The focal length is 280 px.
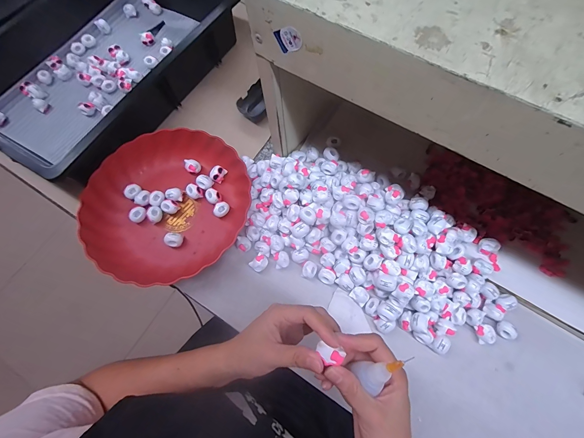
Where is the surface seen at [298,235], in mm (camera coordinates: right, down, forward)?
(10, 24, 402)

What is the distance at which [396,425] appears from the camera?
237 millimetres

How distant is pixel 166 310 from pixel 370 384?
1074mm

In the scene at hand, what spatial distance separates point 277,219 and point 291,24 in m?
0.247

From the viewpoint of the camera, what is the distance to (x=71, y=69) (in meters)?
0.566

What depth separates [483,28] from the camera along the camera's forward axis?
0.199 metres

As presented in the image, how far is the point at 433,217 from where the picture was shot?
15.21 inches

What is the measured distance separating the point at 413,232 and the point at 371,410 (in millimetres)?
226

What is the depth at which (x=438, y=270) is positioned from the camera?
0.383 metres

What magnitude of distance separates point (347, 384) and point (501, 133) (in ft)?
0.772

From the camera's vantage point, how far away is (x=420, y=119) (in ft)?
0.777

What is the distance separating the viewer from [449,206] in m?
0.426

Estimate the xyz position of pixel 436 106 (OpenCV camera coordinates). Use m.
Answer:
(0.114, -0.089, 0.218)

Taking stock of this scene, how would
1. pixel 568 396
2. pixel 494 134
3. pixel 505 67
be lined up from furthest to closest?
pixel 568 396 → pixel 494 134 → pixel 505 67

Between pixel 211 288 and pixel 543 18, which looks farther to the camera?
pixel 211 288

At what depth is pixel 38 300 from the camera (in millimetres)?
1228

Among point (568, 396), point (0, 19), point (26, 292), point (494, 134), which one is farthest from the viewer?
point (26, 292)

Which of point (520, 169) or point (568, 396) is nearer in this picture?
point (520, 169)

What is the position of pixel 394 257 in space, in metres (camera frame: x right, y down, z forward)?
(0.136, 0.052, 0.375)

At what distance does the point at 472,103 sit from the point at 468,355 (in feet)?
1.102

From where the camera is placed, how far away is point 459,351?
14.84 inches

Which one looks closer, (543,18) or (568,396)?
(543,18)

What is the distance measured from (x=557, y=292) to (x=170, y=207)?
23.22 inches
